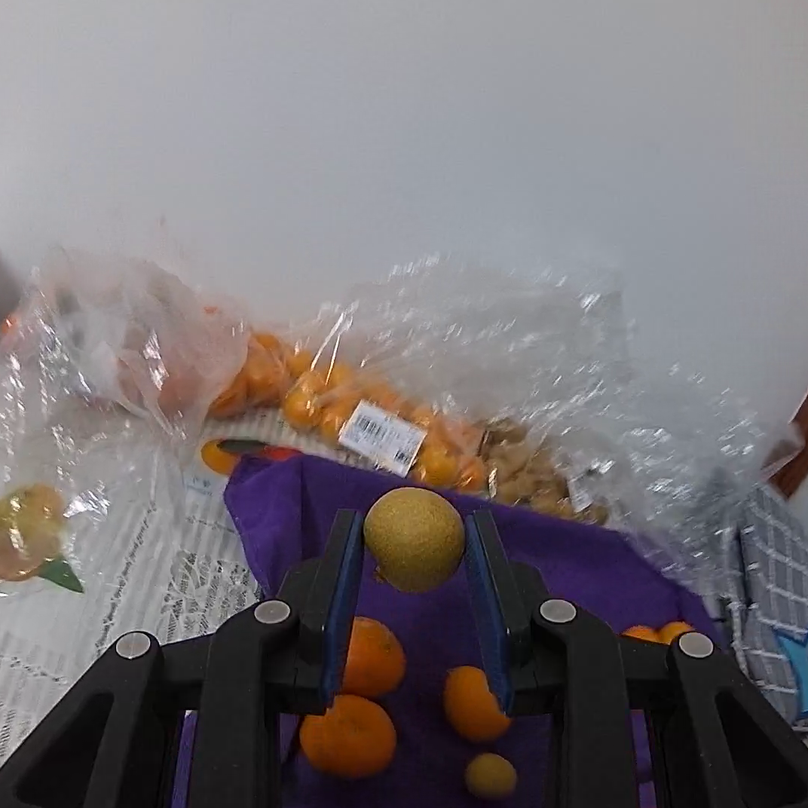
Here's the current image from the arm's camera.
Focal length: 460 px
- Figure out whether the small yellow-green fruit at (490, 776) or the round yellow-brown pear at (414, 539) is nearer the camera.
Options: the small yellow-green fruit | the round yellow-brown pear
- the round yellow-brown pear
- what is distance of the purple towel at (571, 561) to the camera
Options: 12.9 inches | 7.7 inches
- 12.9 inches
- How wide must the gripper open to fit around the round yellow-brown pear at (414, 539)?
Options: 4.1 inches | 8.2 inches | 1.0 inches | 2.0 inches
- 1.0 inches
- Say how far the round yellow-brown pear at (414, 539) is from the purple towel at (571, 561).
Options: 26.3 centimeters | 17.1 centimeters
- 26.3 centimeters
